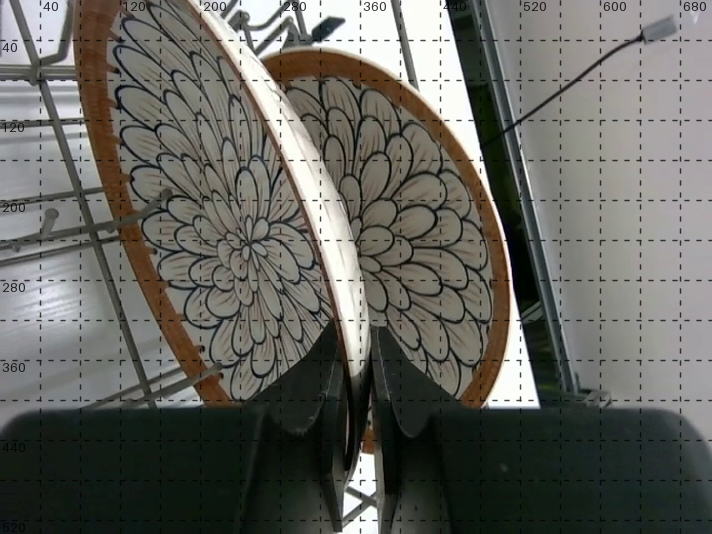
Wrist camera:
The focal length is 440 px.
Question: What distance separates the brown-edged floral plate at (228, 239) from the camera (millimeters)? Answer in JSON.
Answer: {"estimate_mm": 210}

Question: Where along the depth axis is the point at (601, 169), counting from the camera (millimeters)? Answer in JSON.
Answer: {"estimate_mm": 656}

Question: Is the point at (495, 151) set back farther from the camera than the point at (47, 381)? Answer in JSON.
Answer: {"estimate": true}

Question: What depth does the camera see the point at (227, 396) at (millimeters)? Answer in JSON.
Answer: {"estimate_mm": 234}

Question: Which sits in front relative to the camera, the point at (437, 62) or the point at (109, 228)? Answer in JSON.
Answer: {"estimate": "point at (109, 228)"}

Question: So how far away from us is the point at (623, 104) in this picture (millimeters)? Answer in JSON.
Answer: {"estimate_mm": 612}

